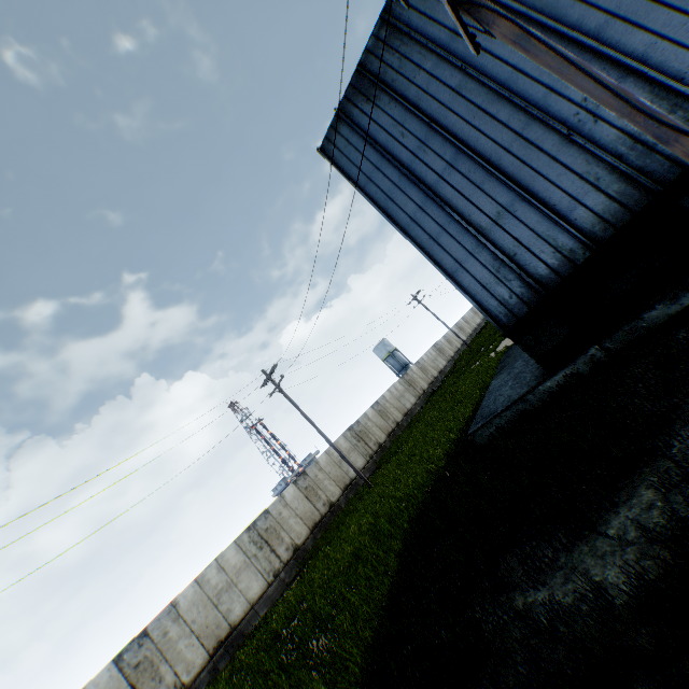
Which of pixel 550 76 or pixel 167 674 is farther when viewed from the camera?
pixel 167 674

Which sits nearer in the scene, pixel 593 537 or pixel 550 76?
pixel 593 537

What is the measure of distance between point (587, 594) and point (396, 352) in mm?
71658

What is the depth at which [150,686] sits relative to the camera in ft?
44.1

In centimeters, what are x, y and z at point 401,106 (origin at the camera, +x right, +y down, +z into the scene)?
(176, -743, 1073)

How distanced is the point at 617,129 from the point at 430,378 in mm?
33383

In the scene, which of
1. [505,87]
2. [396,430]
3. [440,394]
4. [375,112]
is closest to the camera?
[505,87]

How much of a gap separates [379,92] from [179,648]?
2279 cm

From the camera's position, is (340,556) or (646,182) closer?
(646,182)

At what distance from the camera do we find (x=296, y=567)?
18922 millimetres

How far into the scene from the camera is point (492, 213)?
941 cm

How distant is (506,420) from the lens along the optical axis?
32.6 ft

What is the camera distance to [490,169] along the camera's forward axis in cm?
929

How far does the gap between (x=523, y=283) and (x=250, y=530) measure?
60.4 feet

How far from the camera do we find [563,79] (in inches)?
149

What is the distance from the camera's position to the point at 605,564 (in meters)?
4.17

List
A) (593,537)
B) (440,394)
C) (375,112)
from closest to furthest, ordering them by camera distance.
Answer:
(593,537) → (375,112) → (440,394)

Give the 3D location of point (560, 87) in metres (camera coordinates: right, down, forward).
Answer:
(5.04, -6.00, 8.05)

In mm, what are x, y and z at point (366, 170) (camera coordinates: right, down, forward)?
(762, -6005, 11898)

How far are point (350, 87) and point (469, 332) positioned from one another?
4833cm

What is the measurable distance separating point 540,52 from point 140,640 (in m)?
21.3

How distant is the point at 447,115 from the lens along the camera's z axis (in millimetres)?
9844

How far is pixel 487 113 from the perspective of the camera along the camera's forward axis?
9156 mm
